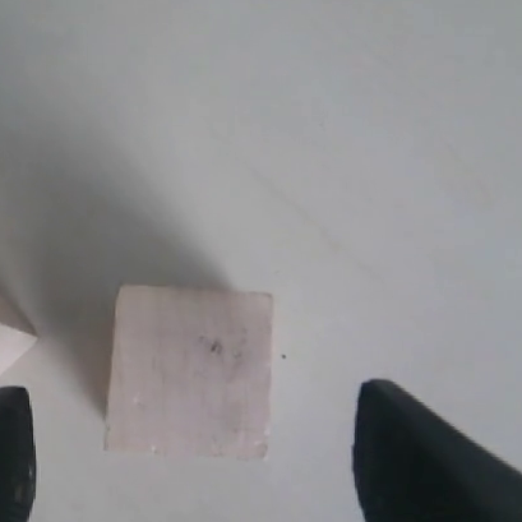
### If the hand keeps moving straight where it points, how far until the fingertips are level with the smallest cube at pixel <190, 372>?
3 centimetres.

